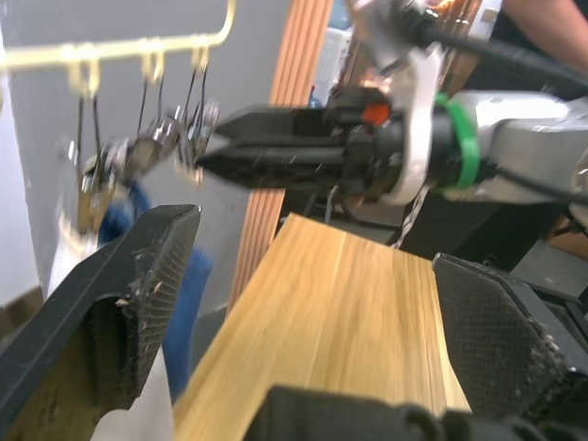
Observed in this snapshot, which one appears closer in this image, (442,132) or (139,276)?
(139,276)

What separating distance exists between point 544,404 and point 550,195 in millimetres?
171

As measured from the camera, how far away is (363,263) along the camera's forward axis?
0.519 metres

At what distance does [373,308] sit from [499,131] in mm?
293

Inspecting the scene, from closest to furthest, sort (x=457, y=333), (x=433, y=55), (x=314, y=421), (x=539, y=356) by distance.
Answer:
1. (x=314, y=421)
2. (x=539, y=356)
3. (x=457, y=333)
4. (x=433, y=55)

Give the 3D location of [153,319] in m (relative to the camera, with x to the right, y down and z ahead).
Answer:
(-0.026, 0.018, 0.068)

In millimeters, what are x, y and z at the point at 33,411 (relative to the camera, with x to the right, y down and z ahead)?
(-33, 24, 46)

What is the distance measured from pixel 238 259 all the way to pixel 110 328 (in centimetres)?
48.2

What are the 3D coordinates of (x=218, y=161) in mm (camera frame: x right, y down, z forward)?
(-35, -28, 175)

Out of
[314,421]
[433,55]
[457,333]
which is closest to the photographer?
[314,421]

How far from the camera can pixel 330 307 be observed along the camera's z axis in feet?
1.428

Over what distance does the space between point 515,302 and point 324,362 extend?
32.3cm

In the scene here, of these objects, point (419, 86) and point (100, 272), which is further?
point (419, 86)

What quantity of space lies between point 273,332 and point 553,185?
29.5 cm

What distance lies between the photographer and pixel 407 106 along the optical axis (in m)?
0.178

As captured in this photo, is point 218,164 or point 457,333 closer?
point 457,333

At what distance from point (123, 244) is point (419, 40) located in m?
0.145

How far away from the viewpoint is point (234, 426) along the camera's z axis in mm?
304

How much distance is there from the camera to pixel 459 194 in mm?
206

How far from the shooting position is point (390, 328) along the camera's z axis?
41.5 centimetres

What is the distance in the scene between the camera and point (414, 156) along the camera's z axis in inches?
7.23

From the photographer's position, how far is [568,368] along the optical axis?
56 millimetres

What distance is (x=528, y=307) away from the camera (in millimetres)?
68
